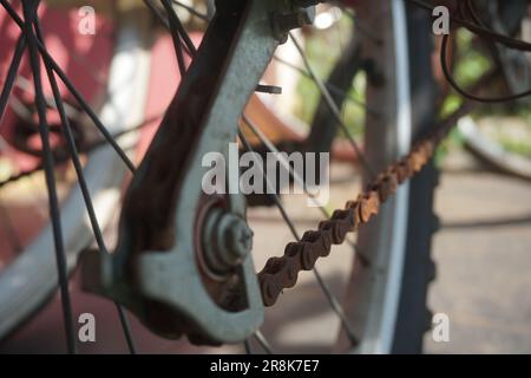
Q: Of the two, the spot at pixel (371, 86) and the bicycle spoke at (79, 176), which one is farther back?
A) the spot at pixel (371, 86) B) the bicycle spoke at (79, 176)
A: A) the spot at pixel (371, 86)
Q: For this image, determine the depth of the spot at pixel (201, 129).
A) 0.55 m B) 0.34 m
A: A) 0.55 m
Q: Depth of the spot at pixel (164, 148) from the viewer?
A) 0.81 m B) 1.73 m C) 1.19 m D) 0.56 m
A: D) 0.56 m
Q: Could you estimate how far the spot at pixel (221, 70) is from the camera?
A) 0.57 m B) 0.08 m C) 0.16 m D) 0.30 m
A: A) 0.57 m
